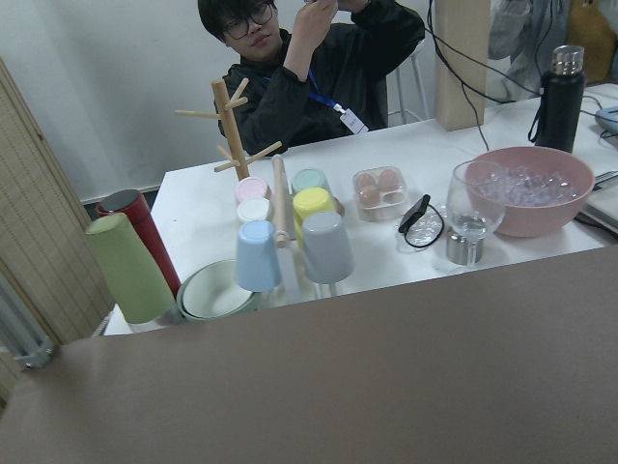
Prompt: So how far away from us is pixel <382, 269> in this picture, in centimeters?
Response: 75.4 cm

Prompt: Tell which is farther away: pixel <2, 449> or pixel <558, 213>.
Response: Pixel <558, 213>

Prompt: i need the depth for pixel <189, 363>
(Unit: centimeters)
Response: 52.7 cm

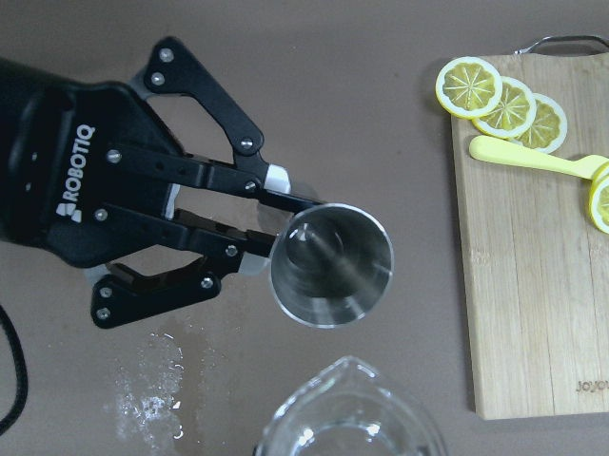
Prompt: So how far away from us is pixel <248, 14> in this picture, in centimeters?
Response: 42.6 cm

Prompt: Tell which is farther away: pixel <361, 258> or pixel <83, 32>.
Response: Pixel <83, 32>

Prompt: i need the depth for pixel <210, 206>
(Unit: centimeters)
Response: 41.1 cm

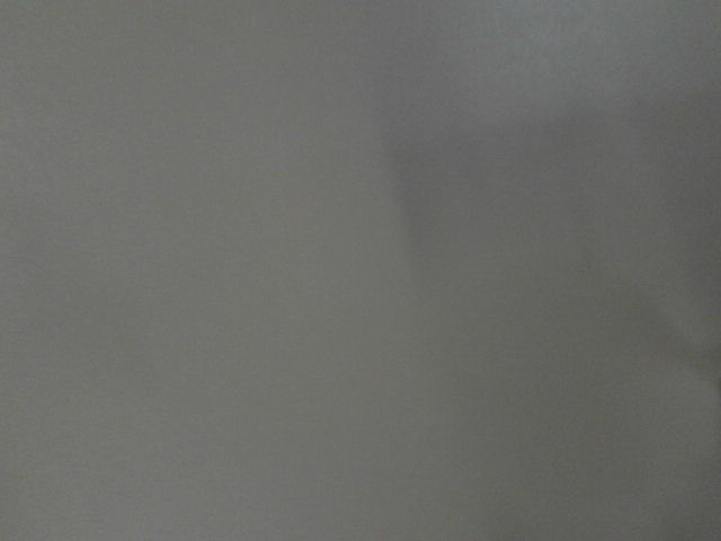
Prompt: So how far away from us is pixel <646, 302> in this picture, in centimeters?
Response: 32.7 cm

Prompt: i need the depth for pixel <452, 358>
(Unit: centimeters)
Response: 31.3 cm

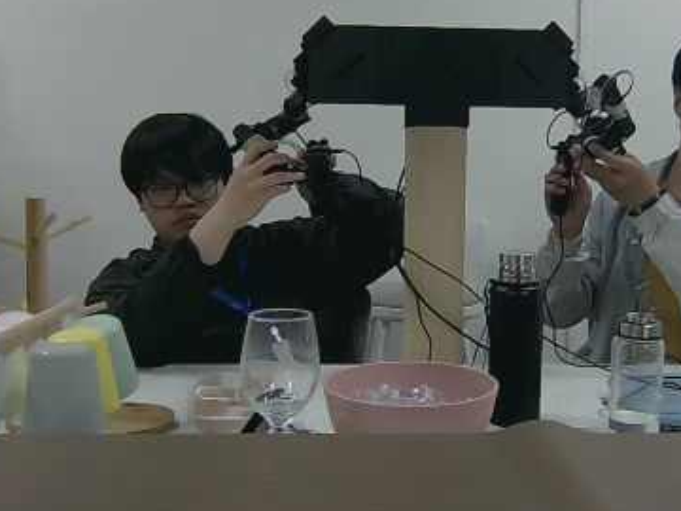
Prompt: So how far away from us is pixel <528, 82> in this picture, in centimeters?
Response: 132.8 cm

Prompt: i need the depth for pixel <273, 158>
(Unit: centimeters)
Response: 139.8 cm

